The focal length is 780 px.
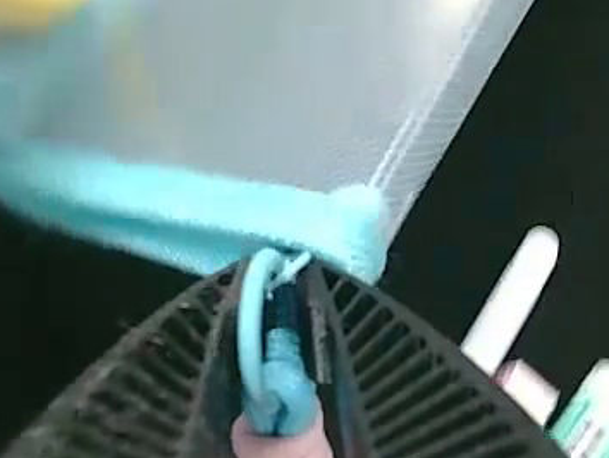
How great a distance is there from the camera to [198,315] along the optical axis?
0.12 meters

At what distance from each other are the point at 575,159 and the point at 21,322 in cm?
18.2

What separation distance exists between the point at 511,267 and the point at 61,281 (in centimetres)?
13.7

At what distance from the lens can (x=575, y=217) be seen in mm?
259

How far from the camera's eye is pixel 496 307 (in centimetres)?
24.6

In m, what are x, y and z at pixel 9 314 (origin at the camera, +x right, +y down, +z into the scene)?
(-0.080, 0.023, 0.219)

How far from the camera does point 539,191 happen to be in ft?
0.85

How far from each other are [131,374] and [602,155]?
21.1 cm

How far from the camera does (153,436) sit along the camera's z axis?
0.09 m

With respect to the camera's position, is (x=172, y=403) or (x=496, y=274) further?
(x=496, y=274)

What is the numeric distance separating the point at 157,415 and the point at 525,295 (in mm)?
176

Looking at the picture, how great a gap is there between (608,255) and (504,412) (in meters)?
0.18

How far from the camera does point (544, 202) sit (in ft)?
0.84

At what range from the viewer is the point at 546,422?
0.794 ft

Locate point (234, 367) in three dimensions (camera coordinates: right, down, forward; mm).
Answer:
(-10, 20, 117)

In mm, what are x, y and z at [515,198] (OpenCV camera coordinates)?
(70, -10, 256)

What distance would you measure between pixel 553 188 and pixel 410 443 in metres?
0.19

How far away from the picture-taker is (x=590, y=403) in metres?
0.25

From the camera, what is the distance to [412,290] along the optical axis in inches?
9.55

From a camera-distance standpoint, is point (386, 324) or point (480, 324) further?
point (480, 324)
